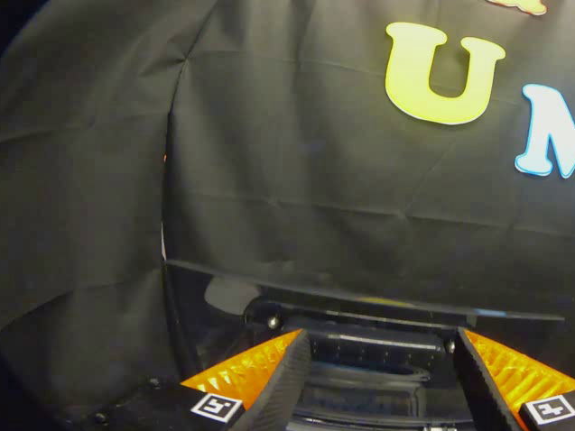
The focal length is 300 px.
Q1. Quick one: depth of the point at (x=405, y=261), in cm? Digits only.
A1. 69.0

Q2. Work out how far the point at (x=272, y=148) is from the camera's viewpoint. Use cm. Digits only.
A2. 66.4

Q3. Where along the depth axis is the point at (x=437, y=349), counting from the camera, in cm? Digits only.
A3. 19.1

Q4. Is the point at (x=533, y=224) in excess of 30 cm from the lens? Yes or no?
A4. yes

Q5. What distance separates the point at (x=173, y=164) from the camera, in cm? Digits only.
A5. 64.0

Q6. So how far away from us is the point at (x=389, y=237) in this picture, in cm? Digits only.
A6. 68.7

